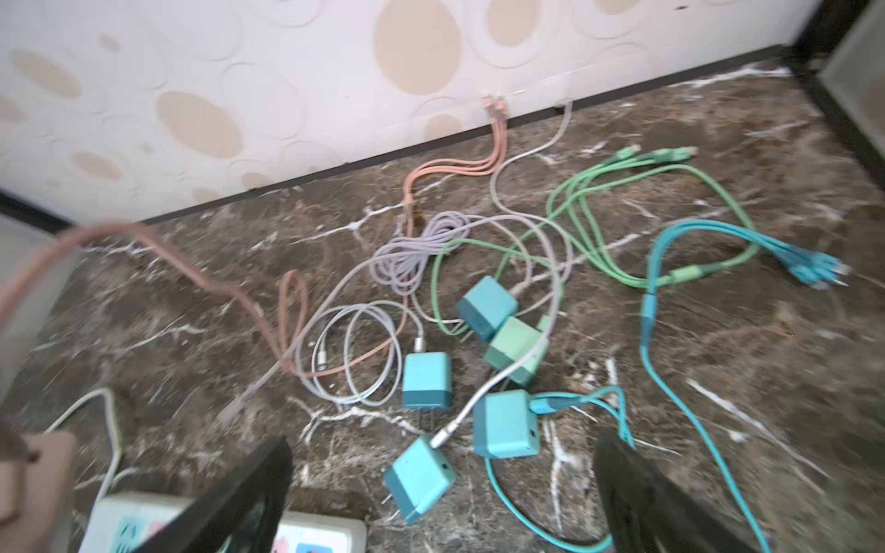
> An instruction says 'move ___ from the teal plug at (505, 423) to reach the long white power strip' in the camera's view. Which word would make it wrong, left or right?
right
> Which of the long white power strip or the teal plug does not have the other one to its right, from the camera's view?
the teal plug
